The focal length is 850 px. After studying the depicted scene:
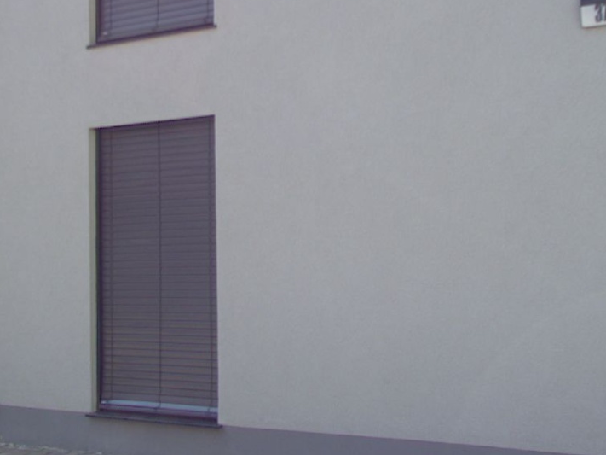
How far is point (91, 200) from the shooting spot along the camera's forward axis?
6.74 m

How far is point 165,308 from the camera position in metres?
6.48

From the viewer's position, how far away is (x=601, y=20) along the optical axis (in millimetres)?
5102

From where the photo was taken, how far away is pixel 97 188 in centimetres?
677

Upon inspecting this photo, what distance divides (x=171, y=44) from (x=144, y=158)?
2.91ft

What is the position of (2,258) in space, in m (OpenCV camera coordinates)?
(-2.53, 0.25, 7.08)

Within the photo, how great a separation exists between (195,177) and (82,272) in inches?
49.2

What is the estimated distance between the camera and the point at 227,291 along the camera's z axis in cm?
614

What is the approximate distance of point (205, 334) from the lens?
20.7 ft

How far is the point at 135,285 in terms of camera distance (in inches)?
261

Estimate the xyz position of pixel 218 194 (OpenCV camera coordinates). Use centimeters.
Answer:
(-63, -24, 619)

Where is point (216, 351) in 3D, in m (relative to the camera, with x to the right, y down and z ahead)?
(-0.65, 0.89, 6.28)

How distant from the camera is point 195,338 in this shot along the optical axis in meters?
6.25

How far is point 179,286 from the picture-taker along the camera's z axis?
6439mm
